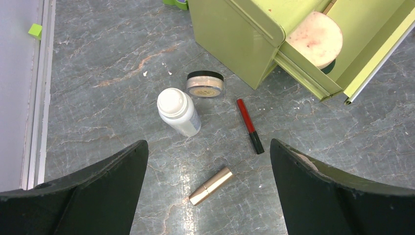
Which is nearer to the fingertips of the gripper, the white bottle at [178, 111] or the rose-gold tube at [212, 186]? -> The white bottle.
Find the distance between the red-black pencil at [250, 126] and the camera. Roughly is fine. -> 36 centimeters.
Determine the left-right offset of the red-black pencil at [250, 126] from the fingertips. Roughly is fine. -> 7 centimeters right.
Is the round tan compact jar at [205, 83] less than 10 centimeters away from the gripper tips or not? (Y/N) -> N.
